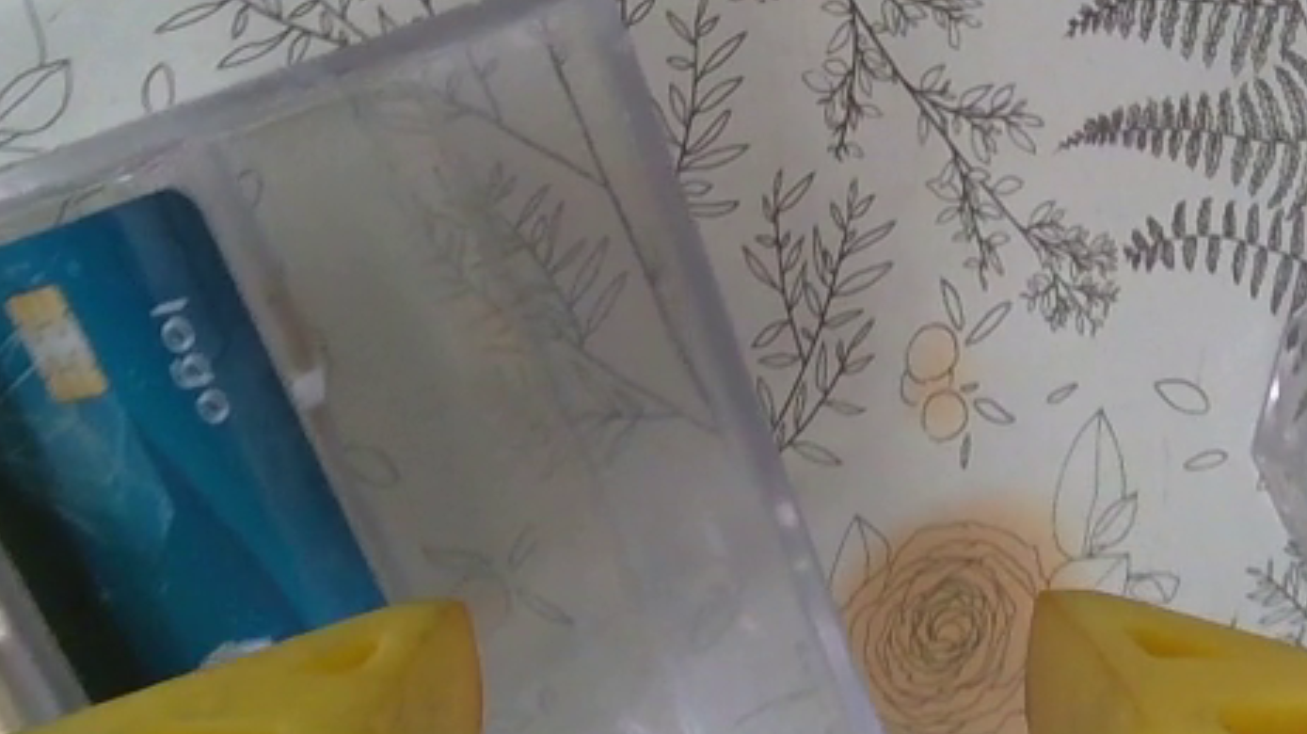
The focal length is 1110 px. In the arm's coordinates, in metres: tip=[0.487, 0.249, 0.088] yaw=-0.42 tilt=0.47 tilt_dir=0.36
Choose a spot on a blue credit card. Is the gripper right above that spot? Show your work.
Blue credit card: pixel (114, 427)
Spot straight below the gripper: (588, 429)
Error right in the picture ~ -0.052 m
Error up in the picture ~ 0.018 m
Picture right, in the arm's axes = (cos(yaw), sin(yaw)) = (cos(-0.42), sin(-0.42)) = (0.913, -0.408)
Picture up, in the arm's axes = (-sin(yaw), cos(yaw)) = (0.408, 0.913)
Move = error right * picture right + error up * picture up = -0.052 * (0.913, -0.408) + 0.018 * (0.408, 0.913) = (-0.040, 0.038) m
Target = tip + move = (0.487, 0.249) + (-0.040, 0.038) = (0.447, 0.287) m
Distance to move = sqrt((-0.040)**2 + 0.038**2) = 0.055 m
Lined up (within 0.02 m)? 0.055 >= 0.02, so no
